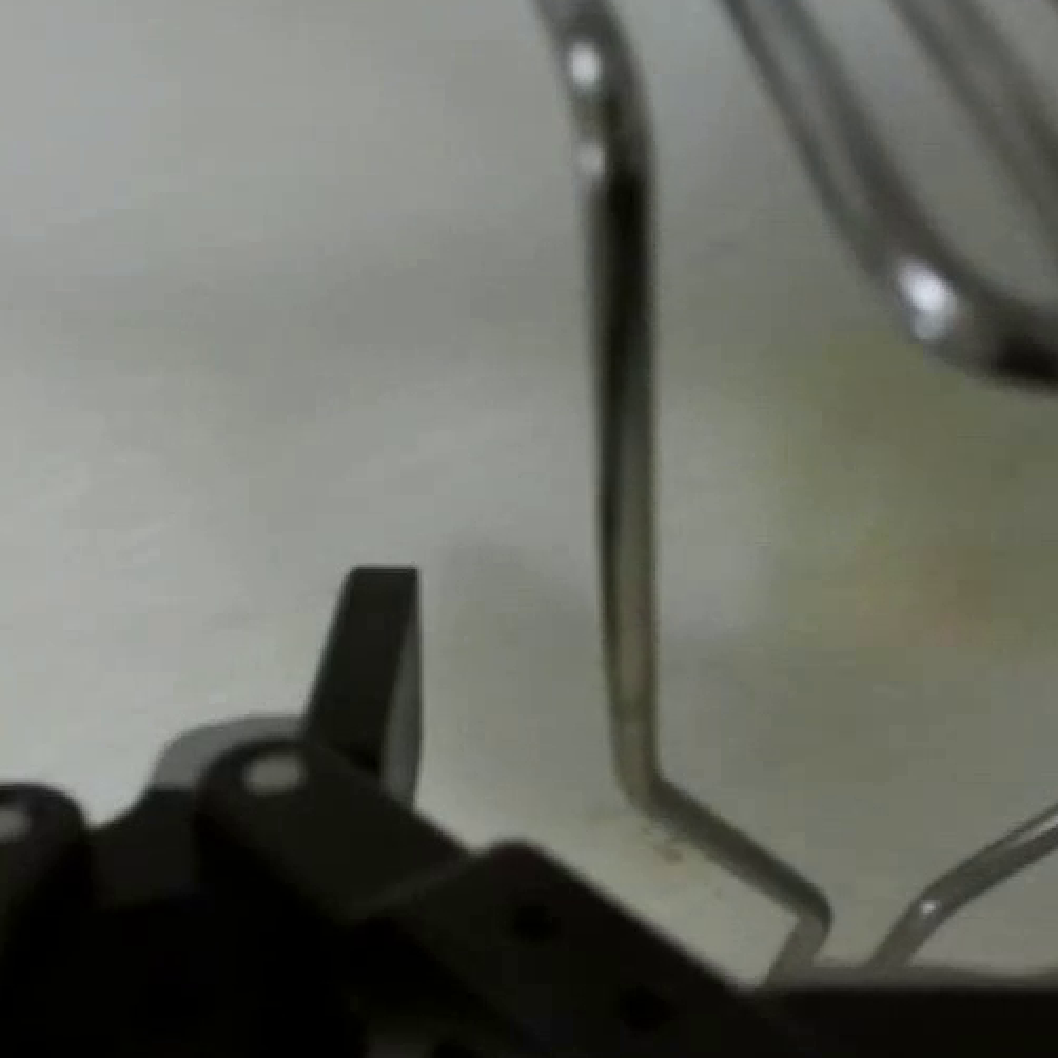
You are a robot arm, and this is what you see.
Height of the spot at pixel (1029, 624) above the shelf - 0.0cm
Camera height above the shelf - 12.3cm
